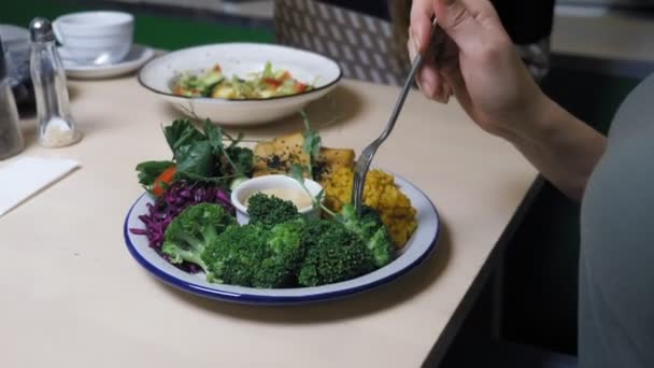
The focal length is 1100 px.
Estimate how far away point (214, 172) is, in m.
0.969
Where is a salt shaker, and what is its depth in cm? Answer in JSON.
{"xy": [50, 88], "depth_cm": 112.9}
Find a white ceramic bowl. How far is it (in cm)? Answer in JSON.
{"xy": [240, 67], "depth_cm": 130.5}
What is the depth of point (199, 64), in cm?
130.6
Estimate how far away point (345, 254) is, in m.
0.828
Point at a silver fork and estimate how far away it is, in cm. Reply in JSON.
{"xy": [382, 138], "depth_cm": 91.1}
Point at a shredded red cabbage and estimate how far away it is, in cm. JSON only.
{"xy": [178, 206], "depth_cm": 93.2}
